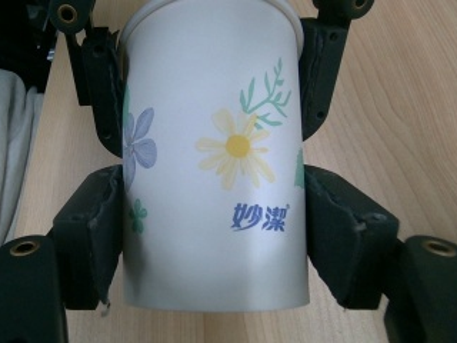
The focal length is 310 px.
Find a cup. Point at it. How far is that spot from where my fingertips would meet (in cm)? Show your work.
Where the fingertips would meet: at (209, 189), depth ~ 11.2 cm
Cup: at (216, 259), depth ~ 6.8 cm
Ahead = object depth - fingertip depth = 6.8 - 11.2 = -4.4 cm
Right of the fingertips ~ -0.2 cm
Down from the fingertips ~ 1.3 cm
Straight-line distance = sqrt(ahead**2 + right**2 + down**2) = sqrt((-4.4)**2 + (-0.2)**2 + 1.3**2) = 4.6 cm
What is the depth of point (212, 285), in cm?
6.9
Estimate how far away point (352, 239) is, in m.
0.067
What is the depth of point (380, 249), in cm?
6.5
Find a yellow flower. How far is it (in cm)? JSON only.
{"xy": [234, 153], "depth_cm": 7.0}
